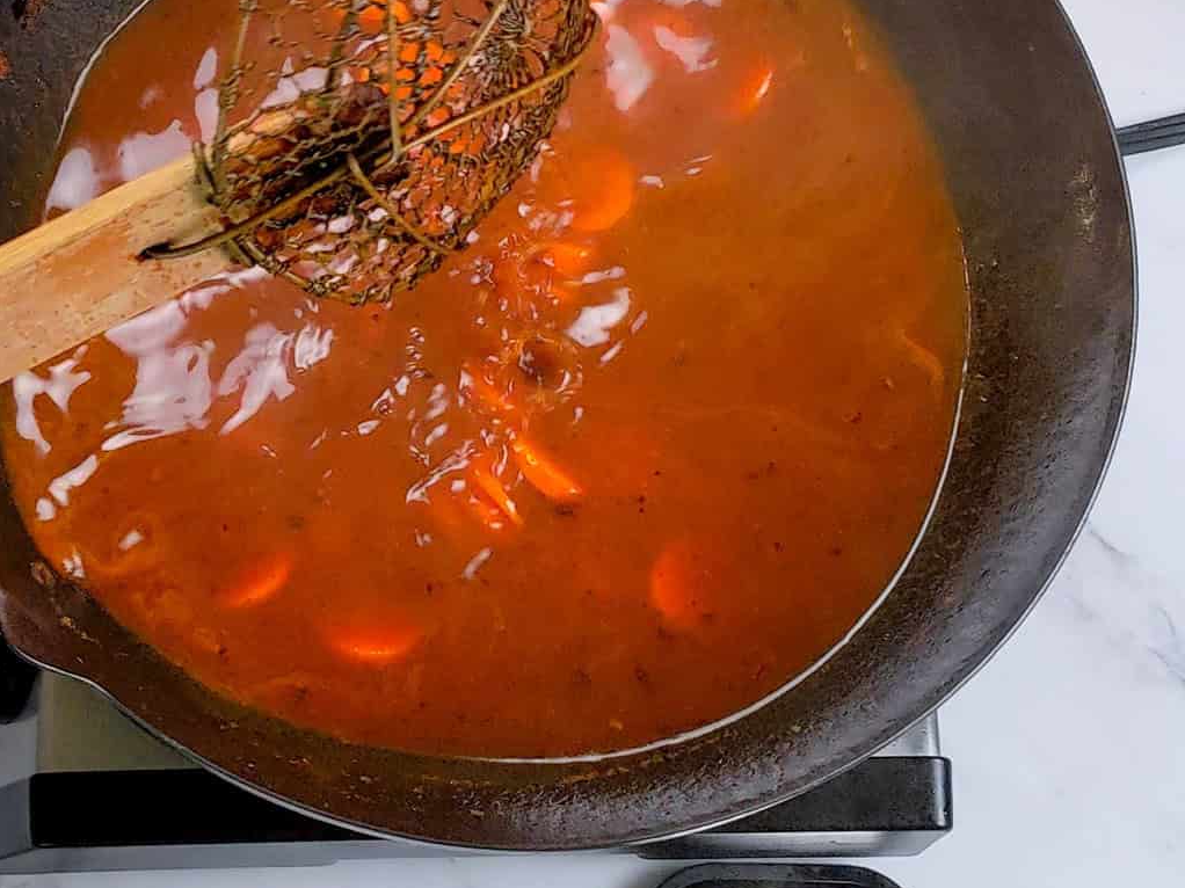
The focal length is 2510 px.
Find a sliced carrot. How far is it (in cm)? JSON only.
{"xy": [373, 640], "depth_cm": 67.8}
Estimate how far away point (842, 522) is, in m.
0.693
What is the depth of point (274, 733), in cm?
66.9
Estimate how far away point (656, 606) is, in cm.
68.3
